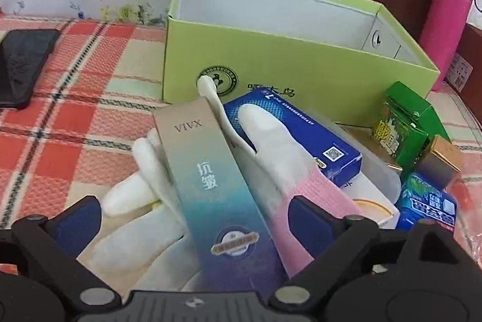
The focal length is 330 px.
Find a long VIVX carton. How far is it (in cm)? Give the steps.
Pixel: (221, 196)
Edges: (181, 211), (249, 191)
Apparent span = sqrt((249 - 181)^2 + (211 - 191)^2) = 71 px
True span: about 3.8 cm
Distance = focal length * true span / apparent span = 330 * 3.8 / 71 = 17.7 cm
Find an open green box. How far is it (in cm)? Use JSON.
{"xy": [288, 67], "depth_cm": 27.0}
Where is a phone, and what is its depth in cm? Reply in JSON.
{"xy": [14, 67], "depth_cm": 30.4}
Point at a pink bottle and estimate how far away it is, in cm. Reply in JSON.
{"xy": [448, 18], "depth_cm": 34.9}
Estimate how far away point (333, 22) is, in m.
0.395
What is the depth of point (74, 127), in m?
0.267
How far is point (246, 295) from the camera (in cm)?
6.1
